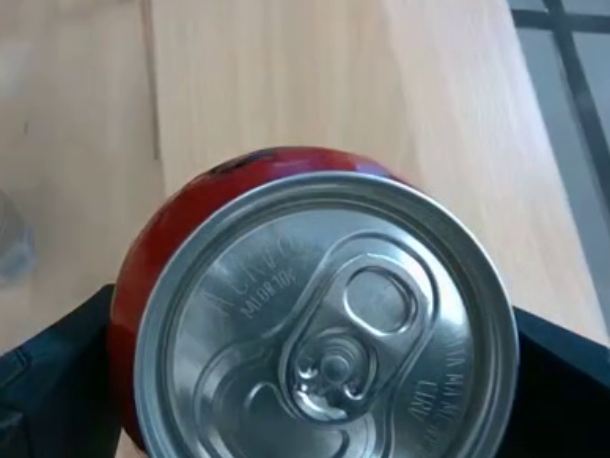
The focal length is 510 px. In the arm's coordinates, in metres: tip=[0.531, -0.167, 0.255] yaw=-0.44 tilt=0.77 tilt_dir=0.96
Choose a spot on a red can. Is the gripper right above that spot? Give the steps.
Red can: at (318, 347)
Spot straight below the gripper: (308, 311)
Error right in the picture ≈ -0.007 m
Error up in the picture ≈ -0.012 m
Picture right, in the arm's axes = (cos(yaw), sin(yaw)) = (cos(-0.44), sin(-0.44)) = (0.905, -0.426)
Picture up, in the arm's axes = (-sin(yaw), cos(yaw)) = (0.426, 0.905)
Move = error right · picture right + error up · picture up = -0.007 · (0.905, -0.426) + (-0.012) · (0.426, 0.905) = (-0.011, -0.008) m
Target = tip + move = (0.531, -0.167) + (-0.011, -0.008) = (0.520, -0.175) m
Length of the move = √((-0.011)² + (-0.008)²) = 0.014 m
Lined up (within 0.02 m)? 0.014 < 0.02, so yes
